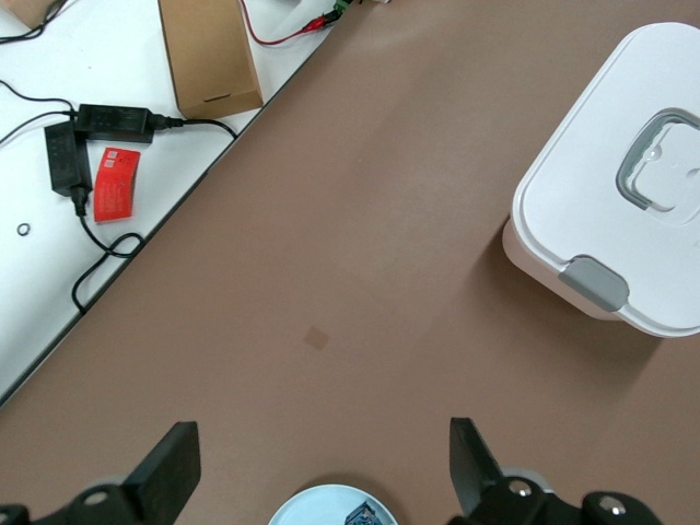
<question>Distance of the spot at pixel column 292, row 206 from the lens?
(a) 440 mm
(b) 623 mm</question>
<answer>b</answer>
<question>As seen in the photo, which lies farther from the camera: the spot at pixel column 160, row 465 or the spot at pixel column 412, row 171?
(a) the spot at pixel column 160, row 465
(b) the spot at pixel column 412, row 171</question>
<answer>b</answer>
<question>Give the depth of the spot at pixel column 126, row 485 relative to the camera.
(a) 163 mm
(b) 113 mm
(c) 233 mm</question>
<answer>b</answer>
